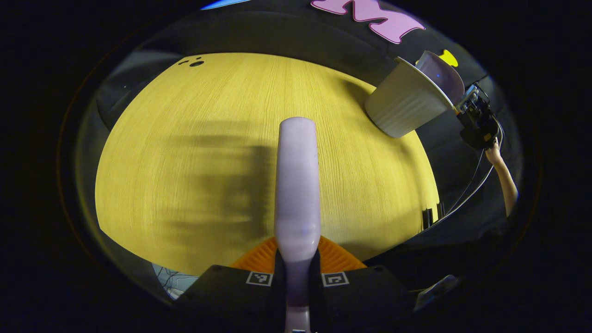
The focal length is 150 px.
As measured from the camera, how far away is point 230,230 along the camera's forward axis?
0.17m

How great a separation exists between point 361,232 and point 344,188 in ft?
0.34

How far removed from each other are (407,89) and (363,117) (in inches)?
6.57

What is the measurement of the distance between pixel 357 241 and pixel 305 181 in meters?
0.20

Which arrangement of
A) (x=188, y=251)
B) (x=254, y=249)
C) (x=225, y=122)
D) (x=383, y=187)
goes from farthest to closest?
(x=383, y=187) → (x=225, y=122) → (x=188, y=251) → (x=254, y=249)

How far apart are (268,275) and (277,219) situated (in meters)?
0.05

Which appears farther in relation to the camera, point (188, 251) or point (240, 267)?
point (188, 251)

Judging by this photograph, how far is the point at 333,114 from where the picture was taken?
0.33 meters

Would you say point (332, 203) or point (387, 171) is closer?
point (332, 203)

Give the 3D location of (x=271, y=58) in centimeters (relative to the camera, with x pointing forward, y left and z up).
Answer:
(36.7, 8.3, 43.8)

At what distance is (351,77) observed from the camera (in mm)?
482

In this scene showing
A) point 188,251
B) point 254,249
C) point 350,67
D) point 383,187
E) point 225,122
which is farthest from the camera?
point 350,67

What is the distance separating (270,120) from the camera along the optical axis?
0.26m

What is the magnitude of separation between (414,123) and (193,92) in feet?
1.85

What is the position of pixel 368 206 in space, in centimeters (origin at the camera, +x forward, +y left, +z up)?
(25.9, -14.4, -8.1)

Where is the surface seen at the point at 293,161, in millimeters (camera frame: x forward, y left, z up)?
(122, 2, 8)

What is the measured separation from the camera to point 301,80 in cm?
34.9

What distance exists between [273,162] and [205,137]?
0.13 metres

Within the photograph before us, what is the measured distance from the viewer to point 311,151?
0.419 feet

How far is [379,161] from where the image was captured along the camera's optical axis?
1.045 ft

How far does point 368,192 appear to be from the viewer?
271mm

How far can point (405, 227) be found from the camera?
10.83 inches

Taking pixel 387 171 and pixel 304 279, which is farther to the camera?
pixel 387 171
